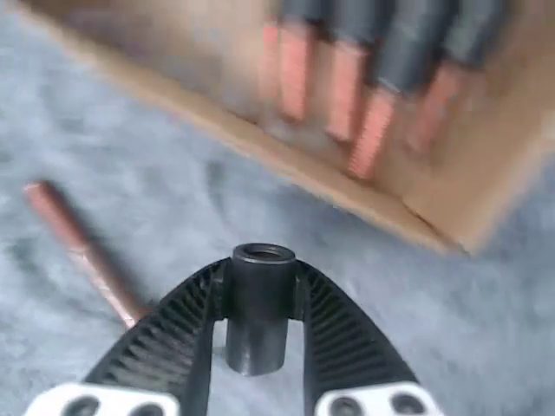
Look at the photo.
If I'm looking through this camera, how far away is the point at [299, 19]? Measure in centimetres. About 12.7 centimetres.
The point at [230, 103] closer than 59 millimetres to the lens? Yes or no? No.
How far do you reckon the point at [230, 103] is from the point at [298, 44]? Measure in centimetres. About 3.2 centimetres.
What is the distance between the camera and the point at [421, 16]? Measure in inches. About 4.6 inches.
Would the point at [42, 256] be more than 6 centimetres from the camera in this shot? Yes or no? Yes.
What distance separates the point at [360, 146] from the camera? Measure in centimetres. About 14.2 centimetres.
